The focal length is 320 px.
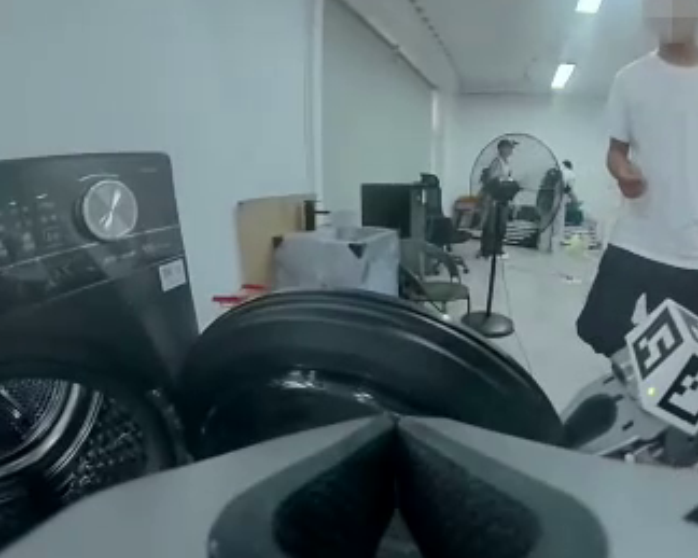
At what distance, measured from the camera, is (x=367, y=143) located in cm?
278.7

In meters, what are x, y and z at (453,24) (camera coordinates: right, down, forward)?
(1.144, -2.960, 2.979)

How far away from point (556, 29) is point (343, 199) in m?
3.213

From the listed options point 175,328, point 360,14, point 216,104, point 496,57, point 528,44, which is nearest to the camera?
point 175,328

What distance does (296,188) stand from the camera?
1.879 m

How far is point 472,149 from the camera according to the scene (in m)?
5.036

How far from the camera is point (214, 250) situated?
1435 millimetres

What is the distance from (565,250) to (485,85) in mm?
3133

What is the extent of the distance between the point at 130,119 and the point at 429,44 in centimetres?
385.2

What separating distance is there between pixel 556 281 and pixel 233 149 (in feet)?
11.647

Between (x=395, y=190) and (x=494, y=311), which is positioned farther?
(x=494, y=311)

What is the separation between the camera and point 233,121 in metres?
1.402

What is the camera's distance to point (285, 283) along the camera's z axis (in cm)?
178.3

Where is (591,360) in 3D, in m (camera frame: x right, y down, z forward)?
(1.558, 0.567, 1.743)

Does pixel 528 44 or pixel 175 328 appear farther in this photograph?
pixel 528 44

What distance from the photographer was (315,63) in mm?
1793

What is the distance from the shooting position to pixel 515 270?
3775mm

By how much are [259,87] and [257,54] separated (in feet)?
0.553

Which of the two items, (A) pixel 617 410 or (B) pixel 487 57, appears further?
(B) pixel 487 57

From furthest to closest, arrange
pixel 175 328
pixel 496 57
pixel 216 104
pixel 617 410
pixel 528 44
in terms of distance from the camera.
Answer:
pixel 496 57 → pixel 528 44 → pixel 216 104 → pixel 175 328 → pixel 617 410

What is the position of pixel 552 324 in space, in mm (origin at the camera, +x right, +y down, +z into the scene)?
(1647, 396, 2325)

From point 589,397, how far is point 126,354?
0.535 m

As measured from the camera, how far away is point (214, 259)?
1.441 metres
